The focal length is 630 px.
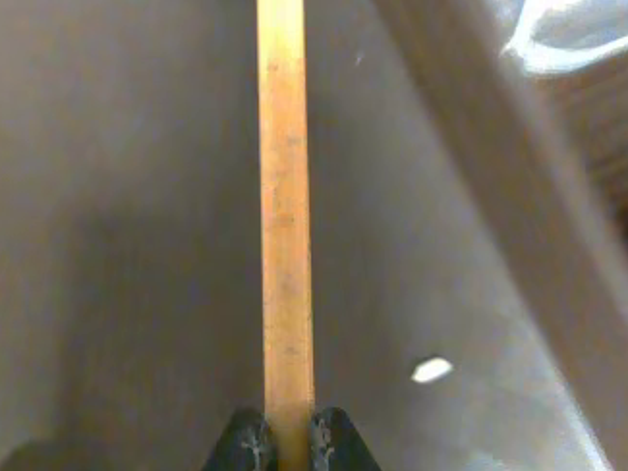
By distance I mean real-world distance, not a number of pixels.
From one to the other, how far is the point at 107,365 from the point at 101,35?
0.064 meters

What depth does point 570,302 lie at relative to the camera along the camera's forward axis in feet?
0.370

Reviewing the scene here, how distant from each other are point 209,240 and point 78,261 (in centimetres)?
2.5

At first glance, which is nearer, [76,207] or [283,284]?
[283,284]

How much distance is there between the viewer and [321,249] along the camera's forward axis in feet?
0.385

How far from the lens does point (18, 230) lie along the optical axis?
0.377 ft

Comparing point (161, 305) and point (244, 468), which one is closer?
point (244, 468)

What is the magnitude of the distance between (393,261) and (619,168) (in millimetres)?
47

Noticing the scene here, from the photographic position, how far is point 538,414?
0.377 ft

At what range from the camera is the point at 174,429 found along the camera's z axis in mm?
111

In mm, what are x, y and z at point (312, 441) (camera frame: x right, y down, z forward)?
(0, 28, 87)

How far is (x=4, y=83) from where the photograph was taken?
0.390 feet

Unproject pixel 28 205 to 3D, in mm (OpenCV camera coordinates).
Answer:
(-54, -6, 116)

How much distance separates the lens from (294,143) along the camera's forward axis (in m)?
0.100

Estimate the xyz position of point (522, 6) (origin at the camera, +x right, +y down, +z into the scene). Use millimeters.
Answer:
(40, -44, 122)

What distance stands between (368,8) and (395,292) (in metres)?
0.056

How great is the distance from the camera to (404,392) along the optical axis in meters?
0.114

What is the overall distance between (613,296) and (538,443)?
2.9 centimetres

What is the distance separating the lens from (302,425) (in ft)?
0.299

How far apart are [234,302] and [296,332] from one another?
0.079 ft

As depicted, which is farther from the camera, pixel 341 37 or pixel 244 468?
pixel 341 37
